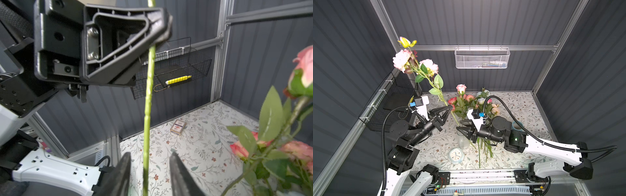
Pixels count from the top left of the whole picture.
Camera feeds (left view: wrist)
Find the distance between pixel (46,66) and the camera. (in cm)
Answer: I'd estimate 8.7cm.
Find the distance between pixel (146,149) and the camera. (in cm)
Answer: I'd estimate 8.2cm.
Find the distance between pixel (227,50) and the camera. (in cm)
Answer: I'd estimate 64.9cm.
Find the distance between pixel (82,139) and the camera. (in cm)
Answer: I'd estimate 61.1cm.
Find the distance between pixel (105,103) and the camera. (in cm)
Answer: I'd estimate 57.8cm.
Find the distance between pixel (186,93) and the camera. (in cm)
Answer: I'd estimate 73.0cm.
